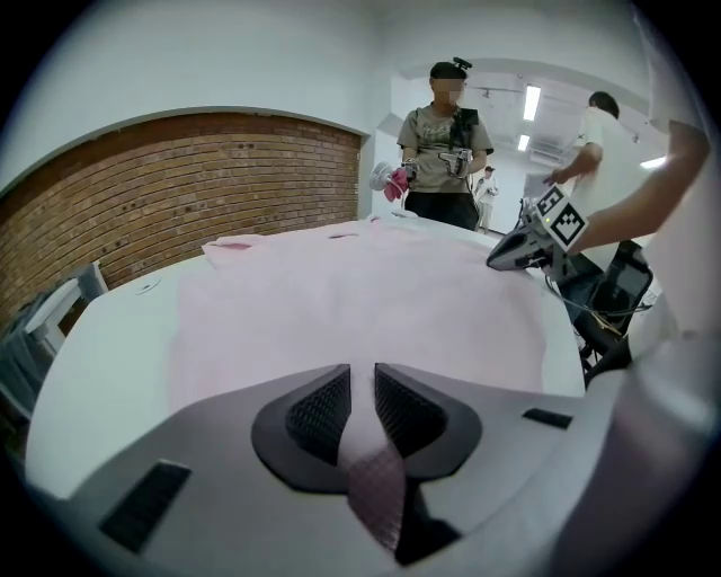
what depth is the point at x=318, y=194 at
141 cm.
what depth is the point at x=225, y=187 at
86 cm.
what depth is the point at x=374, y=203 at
171 cm.
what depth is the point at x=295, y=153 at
111 cm.
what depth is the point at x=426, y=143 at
78 cm.
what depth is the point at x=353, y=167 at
155 cm.
